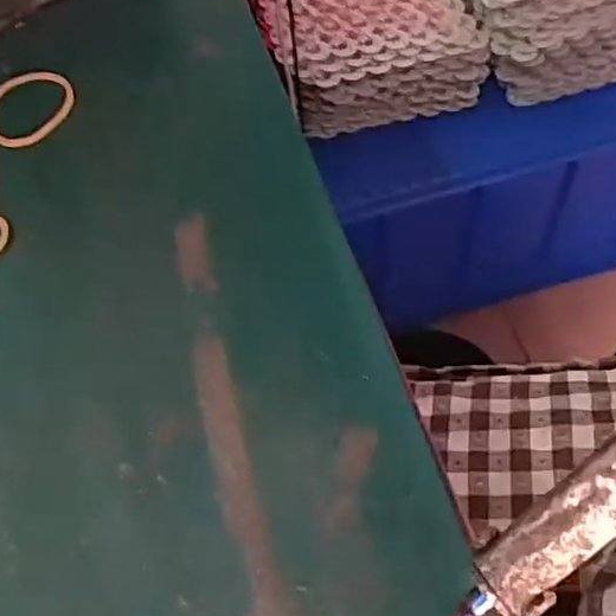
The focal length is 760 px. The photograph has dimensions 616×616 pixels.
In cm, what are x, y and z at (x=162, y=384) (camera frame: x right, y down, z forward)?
(-4.1, 2.1, 21.3)

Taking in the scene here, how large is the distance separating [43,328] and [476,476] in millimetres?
192

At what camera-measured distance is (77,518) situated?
192mm

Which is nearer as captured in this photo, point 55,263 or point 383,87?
point 55,263

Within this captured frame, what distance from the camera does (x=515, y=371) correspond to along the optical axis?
0.38 meters

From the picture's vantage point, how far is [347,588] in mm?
179

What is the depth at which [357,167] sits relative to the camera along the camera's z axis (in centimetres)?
89.9

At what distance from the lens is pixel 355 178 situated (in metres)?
0.89

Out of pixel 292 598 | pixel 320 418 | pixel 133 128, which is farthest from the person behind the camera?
pixel 133 128

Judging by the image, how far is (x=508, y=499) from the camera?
318 millimetres

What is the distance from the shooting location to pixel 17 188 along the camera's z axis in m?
0.26

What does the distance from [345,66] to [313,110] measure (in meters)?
0.07

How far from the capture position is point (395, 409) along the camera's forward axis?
20.1cm

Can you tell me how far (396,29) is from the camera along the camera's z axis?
2.846 ft

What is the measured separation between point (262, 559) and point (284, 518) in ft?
0.04

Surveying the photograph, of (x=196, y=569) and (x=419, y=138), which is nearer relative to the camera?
(x=196, y=569)

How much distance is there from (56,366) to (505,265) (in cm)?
85.7

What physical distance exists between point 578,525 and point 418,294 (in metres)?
0.86

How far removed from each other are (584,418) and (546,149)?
2.098 ft

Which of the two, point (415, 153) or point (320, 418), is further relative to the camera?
point (415, 153)

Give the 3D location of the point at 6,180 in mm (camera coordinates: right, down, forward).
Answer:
(-101, -43, 257)

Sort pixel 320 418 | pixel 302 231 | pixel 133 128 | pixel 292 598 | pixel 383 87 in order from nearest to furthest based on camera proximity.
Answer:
pixel 292 598 < pixel 320 418 < pixel 302 231 < pixel 133 128 < pixel 383 87

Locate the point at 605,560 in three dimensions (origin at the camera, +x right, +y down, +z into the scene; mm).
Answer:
(113, 96, 285)
